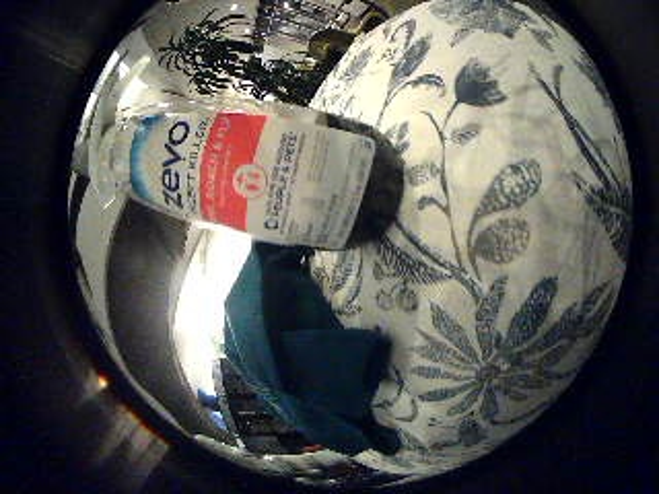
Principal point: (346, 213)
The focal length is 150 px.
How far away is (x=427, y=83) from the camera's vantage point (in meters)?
0.085

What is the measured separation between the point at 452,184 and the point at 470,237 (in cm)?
2.9

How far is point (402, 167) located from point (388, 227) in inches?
1.64

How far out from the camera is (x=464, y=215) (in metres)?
0.065

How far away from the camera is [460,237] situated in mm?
65

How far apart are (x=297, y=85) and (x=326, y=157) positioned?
1.713m

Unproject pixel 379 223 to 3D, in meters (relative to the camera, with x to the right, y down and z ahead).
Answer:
(0.019, 0.011, 0.102)

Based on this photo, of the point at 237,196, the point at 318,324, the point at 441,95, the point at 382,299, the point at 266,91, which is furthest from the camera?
the point at 266,91

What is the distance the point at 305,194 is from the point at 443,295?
0.280 ft

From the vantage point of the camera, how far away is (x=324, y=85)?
29.6cm

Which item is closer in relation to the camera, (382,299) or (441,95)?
(441,95)

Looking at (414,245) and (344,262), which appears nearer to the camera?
(414,245)

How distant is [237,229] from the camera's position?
0.206 ft

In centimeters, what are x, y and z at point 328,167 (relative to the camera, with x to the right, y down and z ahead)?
(-1.0, -1.8, 6.8)

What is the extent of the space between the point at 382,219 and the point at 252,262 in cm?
13.4

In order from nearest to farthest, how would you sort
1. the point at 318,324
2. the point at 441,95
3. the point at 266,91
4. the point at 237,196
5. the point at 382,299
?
the point at 237,196 < the point at 441,95 < the point at 382,299 < the point at 318,324 < the point at 266,91

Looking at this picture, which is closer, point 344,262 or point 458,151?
point 458,151

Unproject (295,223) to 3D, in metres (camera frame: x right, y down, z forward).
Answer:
(-0.026, 0.008, 0.070)

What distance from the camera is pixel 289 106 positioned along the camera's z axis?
0.212 feet

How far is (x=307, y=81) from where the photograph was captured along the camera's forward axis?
4.037 feet

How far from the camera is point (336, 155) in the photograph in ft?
0.226

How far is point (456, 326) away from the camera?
0.180 ft

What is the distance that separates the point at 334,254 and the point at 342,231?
0.087 metres
